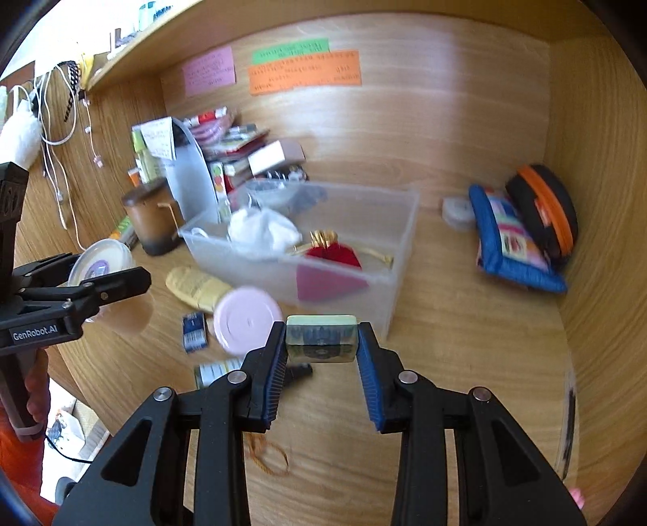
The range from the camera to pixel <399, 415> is 6.0 cm.
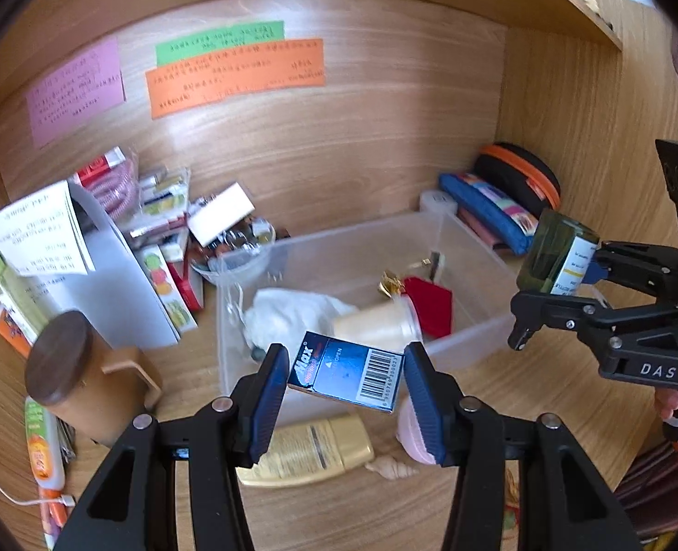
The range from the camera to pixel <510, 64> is 30.5 cm.
